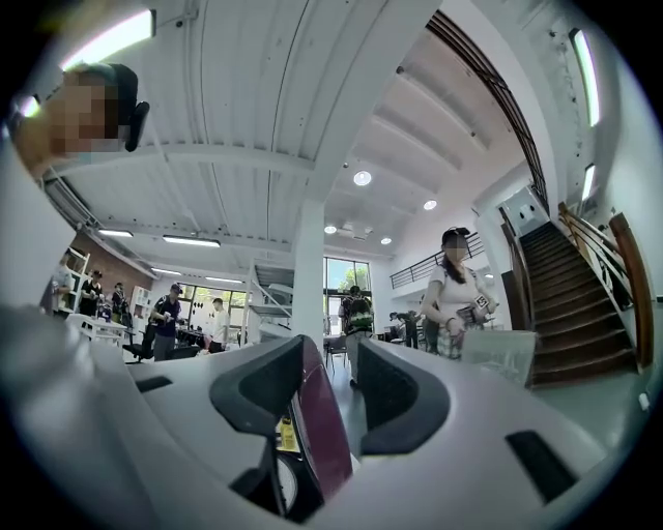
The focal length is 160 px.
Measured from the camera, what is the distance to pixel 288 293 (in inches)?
63.26

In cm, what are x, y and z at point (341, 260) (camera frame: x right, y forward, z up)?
(50.8, 805.6, 9.7)

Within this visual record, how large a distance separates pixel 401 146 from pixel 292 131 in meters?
4.818

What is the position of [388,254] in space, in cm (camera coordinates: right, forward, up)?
(318.3, 836.4, 44.8)

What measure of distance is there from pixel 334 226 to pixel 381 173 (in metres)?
2.937

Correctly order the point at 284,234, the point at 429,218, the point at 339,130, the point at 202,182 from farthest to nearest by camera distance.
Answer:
the point at 429,218, the point at 284,234, the point at 202,182, the point at 339,130

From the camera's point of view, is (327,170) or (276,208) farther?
(276,208)

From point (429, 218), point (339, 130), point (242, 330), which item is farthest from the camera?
point (429, 218)

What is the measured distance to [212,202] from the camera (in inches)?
78.79

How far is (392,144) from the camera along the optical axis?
4.227 metres

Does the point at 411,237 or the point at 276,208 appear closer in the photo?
the point at 276,208

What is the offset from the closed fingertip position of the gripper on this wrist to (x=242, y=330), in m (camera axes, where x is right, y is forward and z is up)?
(-0.805, 1.152, -0.577)

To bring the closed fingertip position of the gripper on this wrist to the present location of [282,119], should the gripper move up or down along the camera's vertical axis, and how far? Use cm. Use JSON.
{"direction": "up", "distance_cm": 139.2}

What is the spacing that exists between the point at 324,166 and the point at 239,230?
2.208 m

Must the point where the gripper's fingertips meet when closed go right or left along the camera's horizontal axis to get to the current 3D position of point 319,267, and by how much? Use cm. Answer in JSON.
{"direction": "left", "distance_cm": 10.8}

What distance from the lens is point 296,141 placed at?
135.7cm

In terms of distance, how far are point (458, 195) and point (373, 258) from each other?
5.105 metres

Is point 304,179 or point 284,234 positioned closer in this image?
point 304,179

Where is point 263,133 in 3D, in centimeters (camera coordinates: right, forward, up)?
(-67.7, 122.6, 129.1)

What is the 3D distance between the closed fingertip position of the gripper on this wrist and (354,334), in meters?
2.335

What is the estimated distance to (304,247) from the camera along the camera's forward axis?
1543 mm

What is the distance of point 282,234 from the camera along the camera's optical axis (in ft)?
9.769

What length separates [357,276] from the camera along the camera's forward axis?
26.289 ft

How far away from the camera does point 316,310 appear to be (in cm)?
134.7

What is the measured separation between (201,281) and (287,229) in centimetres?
524.7

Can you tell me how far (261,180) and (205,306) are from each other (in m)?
6.254

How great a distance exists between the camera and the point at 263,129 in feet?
3.920
